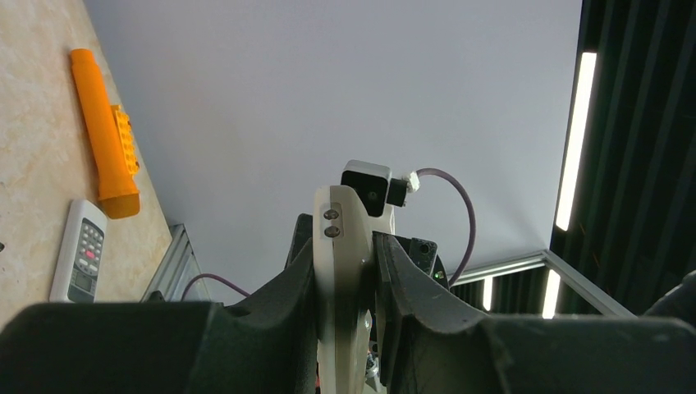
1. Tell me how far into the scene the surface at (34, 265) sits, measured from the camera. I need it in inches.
Maybe 14.0 in.
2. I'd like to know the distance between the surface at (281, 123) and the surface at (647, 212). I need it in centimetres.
Roughly 222.4 cm in a straight line.
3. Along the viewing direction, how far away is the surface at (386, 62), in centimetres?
Roughly 71.8 cm.
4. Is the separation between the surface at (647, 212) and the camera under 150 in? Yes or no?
Yes.
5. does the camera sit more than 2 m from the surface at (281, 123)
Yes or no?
No.
